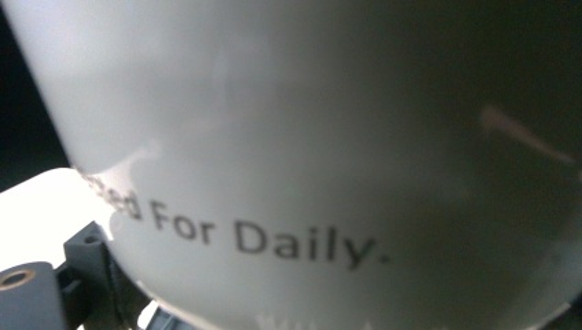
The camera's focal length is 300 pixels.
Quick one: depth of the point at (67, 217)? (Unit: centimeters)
The point at (67, 217) sits about 36.0 cm away.

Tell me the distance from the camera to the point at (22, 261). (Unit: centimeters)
Roughly 30.1 cm from the viewpoint.

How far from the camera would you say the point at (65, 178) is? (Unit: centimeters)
About 44.2 cm.

